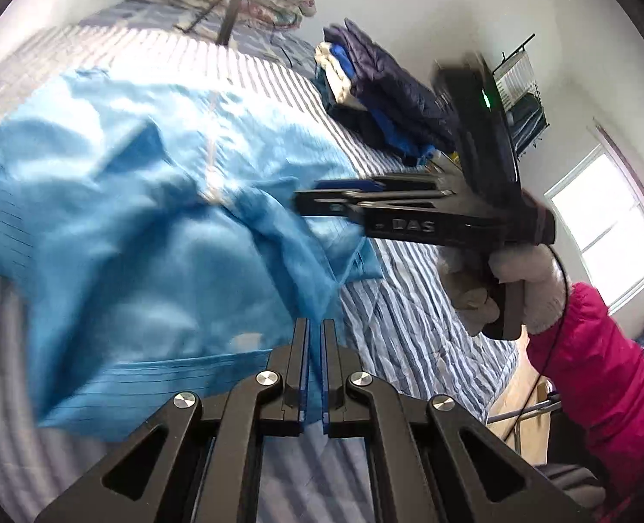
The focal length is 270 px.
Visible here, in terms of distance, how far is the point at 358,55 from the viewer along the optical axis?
36.2 centimetres

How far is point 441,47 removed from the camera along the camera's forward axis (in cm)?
143.6

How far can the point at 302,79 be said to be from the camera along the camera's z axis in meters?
0.50

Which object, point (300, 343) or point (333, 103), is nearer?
point (300, 343)

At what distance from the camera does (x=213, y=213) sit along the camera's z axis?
0.14 metres

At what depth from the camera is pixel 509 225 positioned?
0.345 ft

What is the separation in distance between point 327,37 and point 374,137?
11.36 inches

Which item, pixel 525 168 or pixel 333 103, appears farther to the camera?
pixel 525 168

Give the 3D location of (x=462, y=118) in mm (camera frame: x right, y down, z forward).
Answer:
(66, -67, 99)

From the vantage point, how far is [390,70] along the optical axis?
0.34 m

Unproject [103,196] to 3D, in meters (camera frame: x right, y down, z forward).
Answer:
(-0.105, -0.031, 0.093)

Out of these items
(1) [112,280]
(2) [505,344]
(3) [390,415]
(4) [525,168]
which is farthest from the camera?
(4) [525,168]

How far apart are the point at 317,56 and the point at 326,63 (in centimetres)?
7.0

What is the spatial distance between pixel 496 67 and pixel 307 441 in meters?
2.64

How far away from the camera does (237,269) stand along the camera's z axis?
5.16 inches

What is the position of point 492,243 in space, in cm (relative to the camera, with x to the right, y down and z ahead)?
(8.1, -0.8, 10.8)

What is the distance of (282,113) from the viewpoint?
0.799 feet

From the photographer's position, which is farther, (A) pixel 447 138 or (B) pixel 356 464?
(A) pixel 447 138

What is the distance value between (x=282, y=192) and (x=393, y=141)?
1.209 feet

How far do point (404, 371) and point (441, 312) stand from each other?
4.69 inches

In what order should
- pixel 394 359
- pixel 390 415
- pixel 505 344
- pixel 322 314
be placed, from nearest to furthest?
pixel 390 415 < pixel 322 314 < pixel 394 359 < pixel 505 344

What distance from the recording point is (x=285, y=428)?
0.219 feet

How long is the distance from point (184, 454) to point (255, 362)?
0.07 metres
